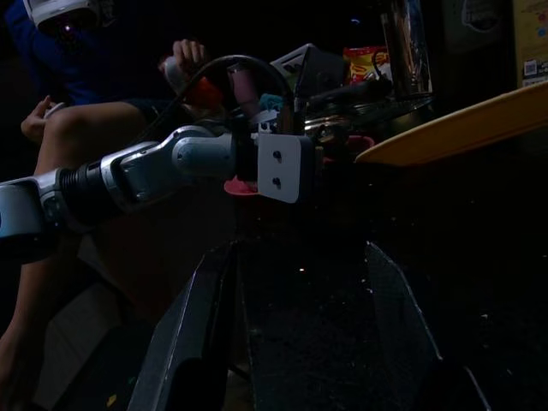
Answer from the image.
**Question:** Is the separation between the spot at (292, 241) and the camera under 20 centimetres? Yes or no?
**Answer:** no

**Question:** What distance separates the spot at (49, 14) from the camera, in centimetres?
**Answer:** Close to 77.3 centimetres.

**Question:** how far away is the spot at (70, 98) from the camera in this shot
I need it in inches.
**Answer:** 36.4 inches or so.

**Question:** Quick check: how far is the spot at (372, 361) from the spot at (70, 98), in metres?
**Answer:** Looks like 1.022 metres.

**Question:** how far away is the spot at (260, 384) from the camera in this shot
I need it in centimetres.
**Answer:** Depth: 17.6 centimetres.

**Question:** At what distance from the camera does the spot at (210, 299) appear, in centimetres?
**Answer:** It's 7.7 centimetres away.

